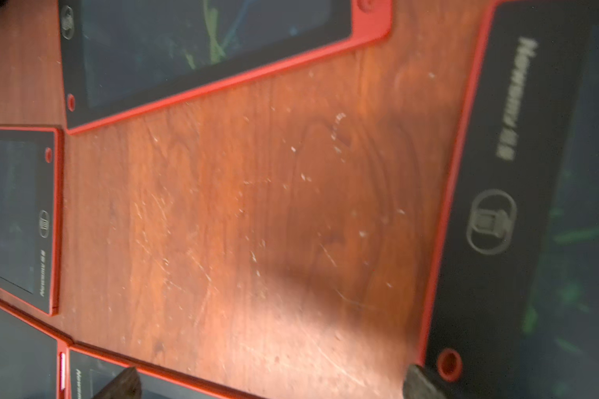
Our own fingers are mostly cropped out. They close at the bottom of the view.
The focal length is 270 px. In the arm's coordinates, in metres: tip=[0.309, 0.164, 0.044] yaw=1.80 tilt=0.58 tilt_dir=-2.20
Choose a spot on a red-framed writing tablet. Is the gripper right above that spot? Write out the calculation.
Red-framed writing tablet: at (562, 245)
Spot straight below the gripper: (305, 344)
Offset right in the picture ≈ 0.088 m
Offset up in the picture ≈ 0.048 m
Picture right, in the arm's axes = (cos(yaw), sin(yaw)) = (cos(1.80), sin(1.80)) = (-0.227, 0.974)
Picture up, in the arm's axes = (-sin(yaw), cos(yaw)) = (-0.974, -0.227)
Move = offset right × picture right + offset up × picture up = 0.088 × (-0.227, 0.974) + 0.048 × (-0.974, -0.227) = (-0.067, 0.075) m
Target = tip + move = (0.309, 0.164) + (-0.067, 0.075) = (0.242, 0.239) m
Length of the move = √((-0.067)² + 0.075²) = 0.101 m
Lined up (within 0.02 m)? 0.101 ≥ 0.02, so no
